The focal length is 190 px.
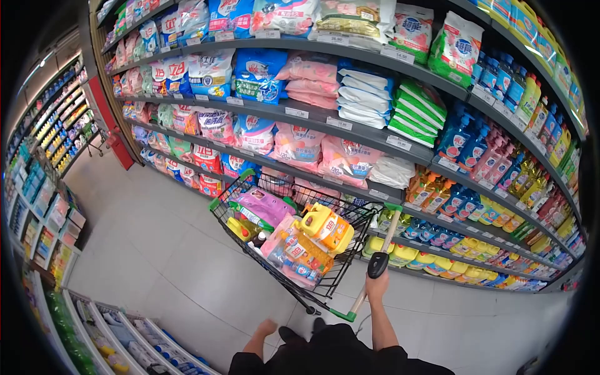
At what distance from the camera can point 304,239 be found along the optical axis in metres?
0.794

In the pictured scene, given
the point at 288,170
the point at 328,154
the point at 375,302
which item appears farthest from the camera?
the point at 288,170

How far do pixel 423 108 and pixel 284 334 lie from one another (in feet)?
5.245

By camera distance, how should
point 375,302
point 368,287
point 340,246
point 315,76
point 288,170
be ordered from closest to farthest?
point 375,302, point 368,287, point 315,76, point 340,246, point 288,170

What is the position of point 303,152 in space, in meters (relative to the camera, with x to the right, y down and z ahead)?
(0.010, -0.152, 0.908)

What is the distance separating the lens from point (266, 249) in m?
0.805

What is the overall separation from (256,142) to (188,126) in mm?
553

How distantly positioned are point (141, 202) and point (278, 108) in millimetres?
2104

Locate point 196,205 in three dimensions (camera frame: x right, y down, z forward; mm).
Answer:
(-1191, 246, 1944)

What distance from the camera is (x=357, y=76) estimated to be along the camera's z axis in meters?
0.627

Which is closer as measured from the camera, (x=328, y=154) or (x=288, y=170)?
(x=328, y=154)

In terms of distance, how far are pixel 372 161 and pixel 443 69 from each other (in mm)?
539

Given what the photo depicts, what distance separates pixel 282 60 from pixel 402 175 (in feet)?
2.569

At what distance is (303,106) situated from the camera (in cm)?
82.8

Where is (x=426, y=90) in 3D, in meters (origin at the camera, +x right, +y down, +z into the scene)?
(0.537, -0.403, 0.625)

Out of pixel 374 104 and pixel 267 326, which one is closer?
pixel 267 326

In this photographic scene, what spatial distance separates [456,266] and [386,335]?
133.1cm

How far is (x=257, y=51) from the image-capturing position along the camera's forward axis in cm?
68.1

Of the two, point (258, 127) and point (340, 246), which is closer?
point (340, 246)

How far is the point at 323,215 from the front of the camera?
2.682ft

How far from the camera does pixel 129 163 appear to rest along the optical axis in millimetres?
2251

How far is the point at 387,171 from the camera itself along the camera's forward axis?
2.940 ft

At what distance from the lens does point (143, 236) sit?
5.318ft
